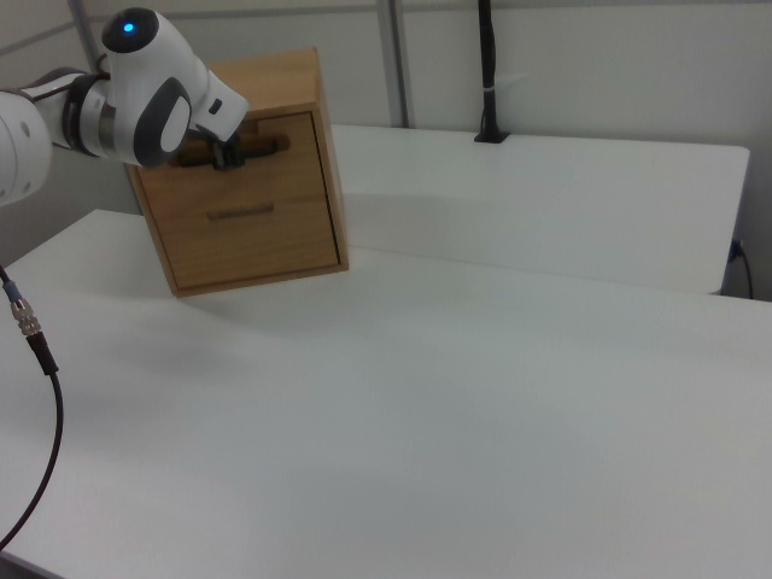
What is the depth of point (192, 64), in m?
0.922
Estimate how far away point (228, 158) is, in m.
1.090
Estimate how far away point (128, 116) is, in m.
0.863
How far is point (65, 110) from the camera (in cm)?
88.0
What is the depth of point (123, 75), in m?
0.855
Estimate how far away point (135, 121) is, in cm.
86.3
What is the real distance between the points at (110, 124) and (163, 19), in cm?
13.9
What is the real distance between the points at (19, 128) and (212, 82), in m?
0.358
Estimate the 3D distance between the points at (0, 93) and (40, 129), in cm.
4.6
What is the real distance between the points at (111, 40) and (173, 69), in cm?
7.5
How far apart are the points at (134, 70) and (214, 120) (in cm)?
14.3
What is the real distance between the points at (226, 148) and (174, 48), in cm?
25.9
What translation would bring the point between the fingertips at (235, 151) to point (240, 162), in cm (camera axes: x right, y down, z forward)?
1.2, 2.1, -1.8
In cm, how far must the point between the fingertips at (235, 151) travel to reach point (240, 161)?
3.2
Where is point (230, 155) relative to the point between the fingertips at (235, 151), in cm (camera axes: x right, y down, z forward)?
0.4, 1.6, -5.6
